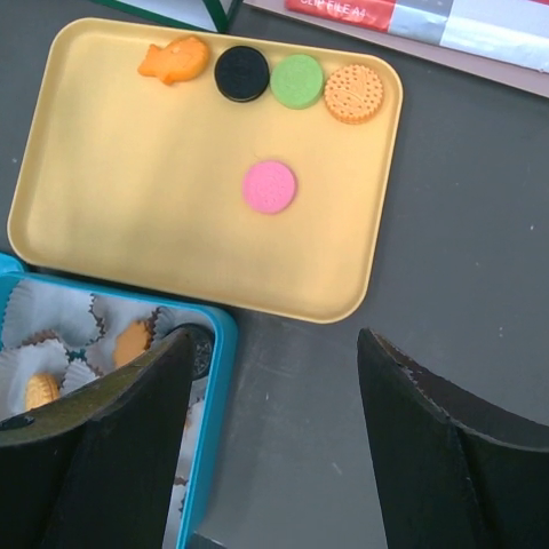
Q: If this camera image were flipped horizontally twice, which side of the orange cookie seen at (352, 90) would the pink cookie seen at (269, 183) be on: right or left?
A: left
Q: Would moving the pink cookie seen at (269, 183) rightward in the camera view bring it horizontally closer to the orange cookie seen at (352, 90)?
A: yes
